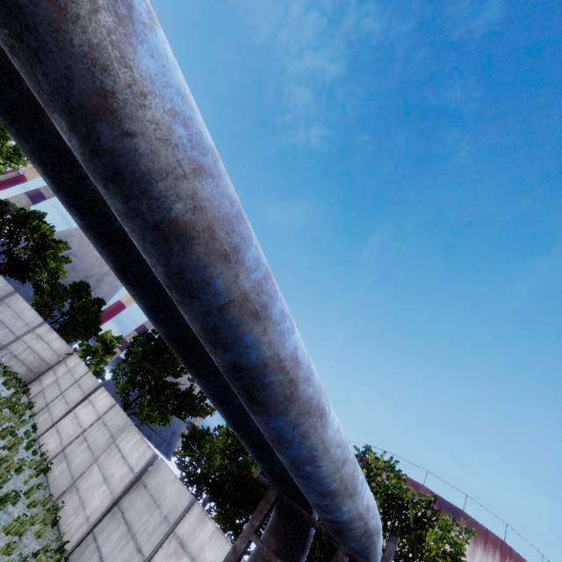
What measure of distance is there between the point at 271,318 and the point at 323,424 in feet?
3.33

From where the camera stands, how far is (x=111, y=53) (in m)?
0.99

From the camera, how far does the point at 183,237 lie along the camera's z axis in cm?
127

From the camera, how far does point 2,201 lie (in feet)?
78.7

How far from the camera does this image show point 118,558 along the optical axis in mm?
8703

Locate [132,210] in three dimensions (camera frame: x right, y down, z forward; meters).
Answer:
(-0.64, -0.31, 1.22)

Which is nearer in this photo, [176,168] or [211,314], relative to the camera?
[176,168]

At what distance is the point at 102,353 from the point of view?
79.8 ft

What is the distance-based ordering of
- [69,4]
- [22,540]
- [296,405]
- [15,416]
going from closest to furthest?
[69,4] < [296,405] < [22,540] < [15,416]

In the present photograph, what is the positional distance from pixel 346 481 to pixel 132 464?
40.9 feet

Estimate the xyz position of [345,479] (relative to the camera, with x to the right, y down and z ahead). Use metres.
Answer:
(0.54, 1.65, 2.34)

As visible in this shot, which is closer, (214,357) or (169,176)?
(169,176)

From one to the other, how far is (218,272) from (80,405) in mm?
20480

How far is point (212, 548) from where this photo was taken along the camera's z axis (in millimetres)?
8008

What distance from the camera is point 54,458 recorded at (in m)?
13.5

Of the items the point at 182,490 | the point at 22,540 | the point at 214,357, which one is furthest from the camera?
the point at 182,490

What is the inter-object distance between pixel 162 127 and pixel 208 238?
0.47m

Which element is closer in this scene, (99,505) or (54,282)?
(99,505)

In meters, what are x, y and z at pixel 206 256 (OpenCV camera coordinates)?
(-0.35, -0.11, 1.32)

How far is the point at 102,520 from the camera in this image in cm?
997

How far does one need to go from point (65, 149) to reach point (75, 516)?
14453mm

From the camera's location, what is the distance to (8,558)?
24.4 ft

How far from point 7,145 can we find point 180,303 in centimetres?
3014
